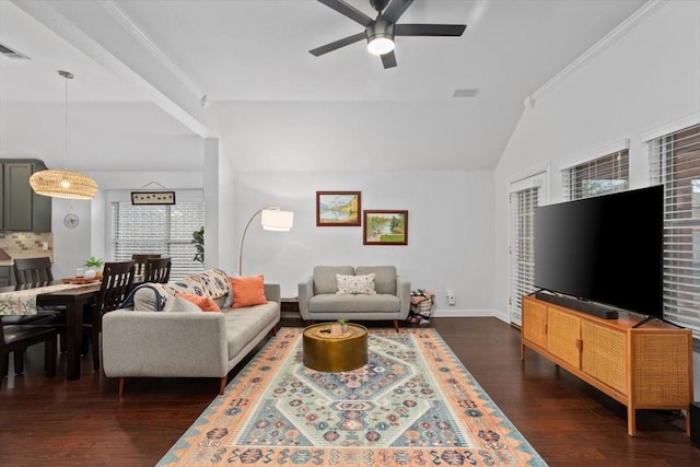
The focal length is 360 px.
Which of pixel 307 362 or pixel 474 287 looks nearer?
pixel 307 362

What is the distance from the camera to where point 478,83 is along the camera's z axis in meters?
4.05

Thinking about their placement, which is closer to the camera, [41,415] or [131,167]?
[41,415]

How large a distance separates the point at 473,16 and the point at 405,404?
2.99 m

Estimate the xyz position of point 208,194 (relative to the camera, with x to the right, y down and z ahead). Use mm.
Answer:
(-2002, -556, 5074)

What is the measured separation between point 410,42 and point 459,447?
3114 mm

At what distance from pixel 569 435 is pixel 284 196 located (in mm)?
4771

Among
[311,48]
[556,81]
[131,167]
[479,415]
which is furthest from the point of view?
[131,167]

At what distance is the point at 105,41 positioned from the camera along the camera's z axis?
8.68ft

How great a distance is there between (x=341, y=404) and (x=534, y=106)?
4.14m

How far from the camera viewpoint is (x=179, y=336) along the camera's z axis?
111 inches

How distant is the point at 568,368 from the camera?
9.53 feet

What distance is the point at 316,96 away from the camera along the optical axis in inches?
175

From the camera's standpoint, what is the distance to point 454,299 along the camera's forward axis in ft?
18.8

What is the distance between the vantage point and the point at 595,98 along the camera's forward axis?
3361 mm

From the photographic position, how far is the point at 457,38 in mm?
3059

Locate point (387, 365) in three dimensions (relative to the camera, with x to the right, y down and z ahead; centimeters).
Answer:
(36, 127, 345)

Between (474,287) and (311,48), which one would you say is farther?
(474,287)

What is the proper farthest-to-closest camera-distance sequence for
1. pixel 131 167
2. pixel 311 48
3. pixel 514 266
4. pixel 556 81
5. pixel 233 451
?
pixel 131 167 → pixel 514 266 → pixel 556 81 → pixel 311 48 → pixel 233 451

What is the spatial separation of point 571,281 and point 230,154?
4.77 m

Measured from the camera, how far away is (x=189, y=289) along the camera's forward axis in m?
3.71

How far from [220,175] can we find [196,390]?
3.17 metres

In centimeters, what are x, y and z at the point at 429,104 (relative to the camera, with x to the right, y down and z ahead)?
(104, -170, 473)
